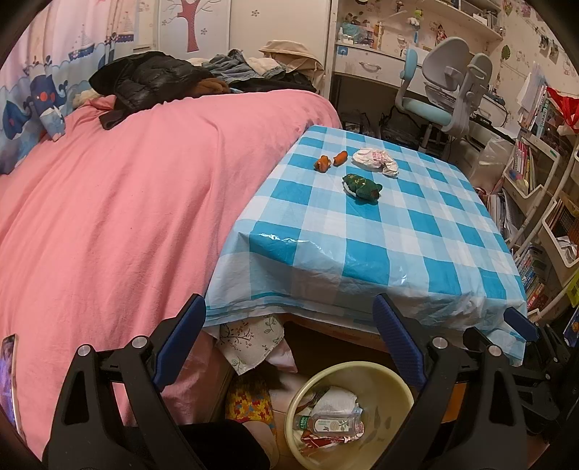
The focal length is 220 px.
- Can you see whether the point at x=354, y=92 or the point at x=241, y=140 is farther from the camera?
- The point at x=354, y=92
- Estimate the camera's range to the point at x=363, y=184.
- 330 mm
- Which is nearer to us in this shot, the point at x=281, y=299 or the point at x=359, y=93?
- The point at x=281, y=299
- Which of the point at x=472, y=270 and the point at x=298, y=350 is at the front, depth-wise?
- The point at x=472, y=270
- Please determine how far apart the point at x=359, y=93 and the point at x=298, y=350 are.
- 1818 mm
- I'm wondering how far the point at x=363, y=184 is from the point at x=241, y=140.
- 237 mm
